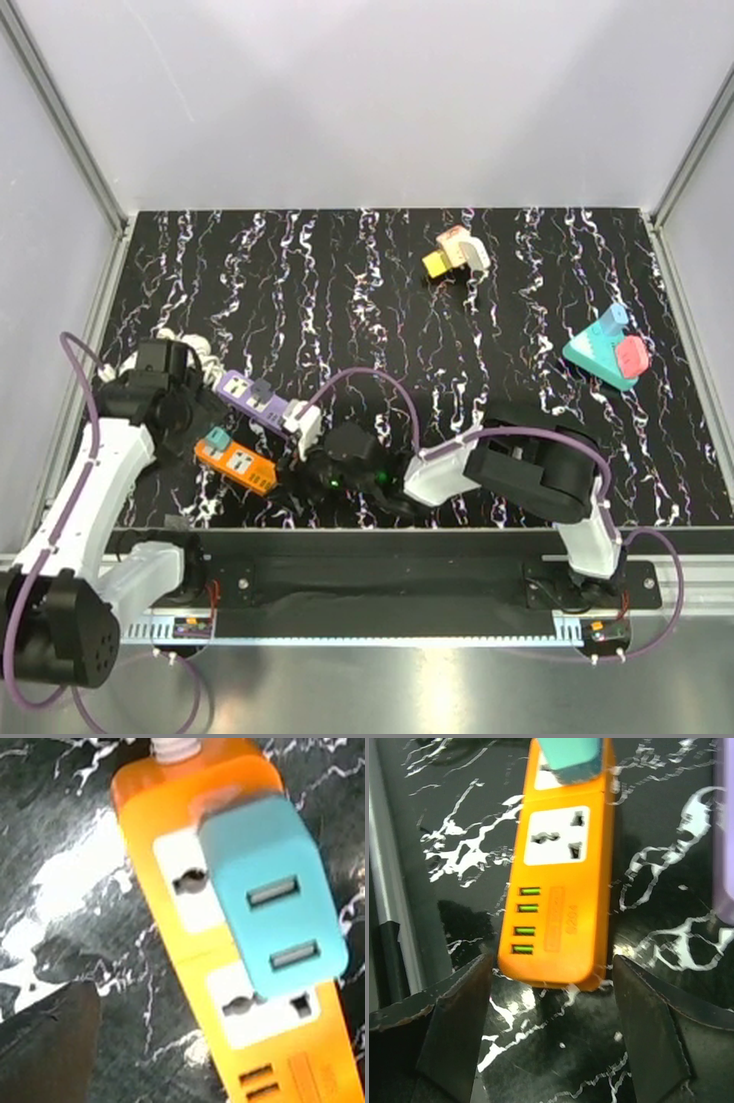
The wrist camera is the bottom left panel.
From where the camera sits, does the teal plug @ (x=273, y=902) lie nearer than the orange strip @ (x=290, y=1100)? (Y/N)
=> Y
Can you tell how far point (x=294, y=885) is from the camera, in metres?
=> Depth: 0.152 metres.
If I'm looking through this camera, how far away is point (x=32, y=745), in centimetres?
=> Around 20.3 centimetres.
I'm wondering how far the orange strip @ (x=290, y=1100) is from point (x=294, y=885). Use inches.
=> Straight line: 4.7 inches.
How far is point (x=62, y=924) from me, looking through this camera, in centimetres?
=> Looks like 23.2 centimetres.
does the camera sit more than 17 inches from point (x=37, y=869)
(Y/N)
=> N
